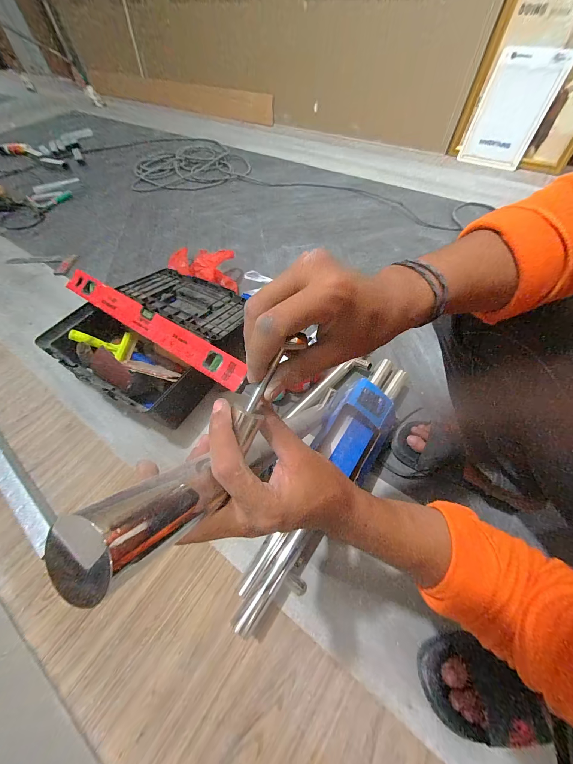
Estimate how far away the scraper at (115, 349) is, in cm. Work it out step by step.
Edge pixels: (70, 330), (131, 356)
True span ≈ 17.4 cm
Span in the image = √((131 - 70)² + (356 - 330)²) = 66 px
Focal length ≈ 270 px
Depth = focal length × true span / span in the image = 270 × 17.4 / 66 = 71.2 cm
